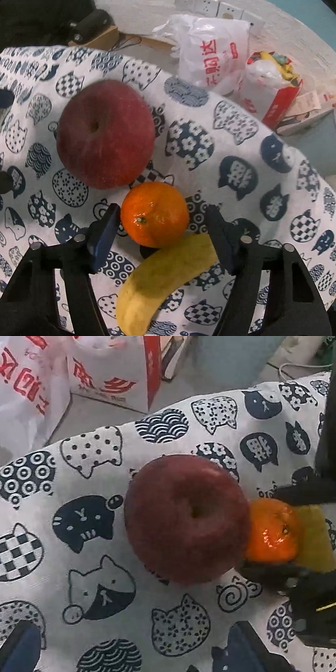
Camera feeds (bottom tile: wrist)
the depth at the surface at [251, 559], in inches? 7.4 inches
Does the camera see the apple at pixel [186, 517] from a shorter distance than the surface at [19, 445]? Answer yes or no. yes
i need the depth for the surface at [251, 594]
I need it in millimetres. 203 millimetres
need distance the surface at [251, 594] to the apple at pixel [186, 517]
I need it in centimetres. 9.9 centimetres
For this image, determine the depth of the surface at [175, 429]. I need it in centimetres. 21.0 centimetres
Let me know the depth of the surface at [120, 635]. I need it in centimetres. 16.5 centimetres
